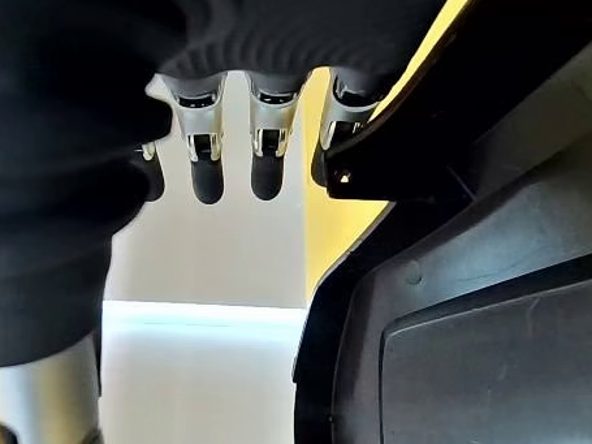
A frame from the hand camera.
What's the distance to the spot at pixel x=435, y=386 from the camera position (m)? 0.111 meters
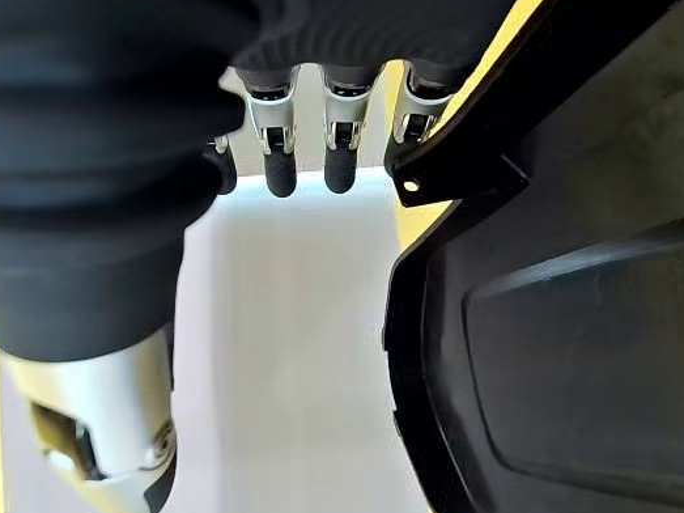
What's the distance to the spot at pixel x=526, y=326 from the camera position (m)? 0.140 meters
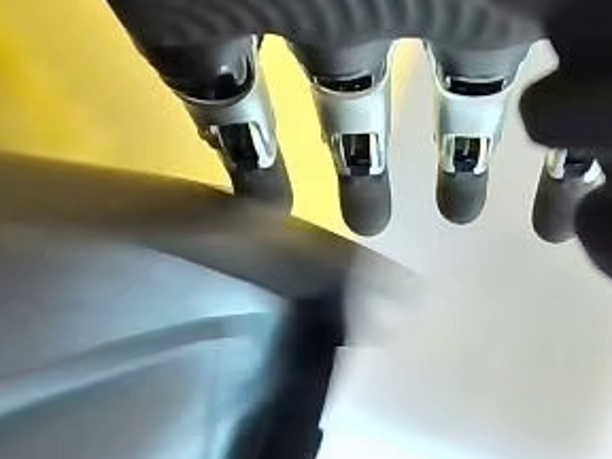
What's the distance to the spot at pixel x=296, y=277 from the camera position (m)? 0.150 meters
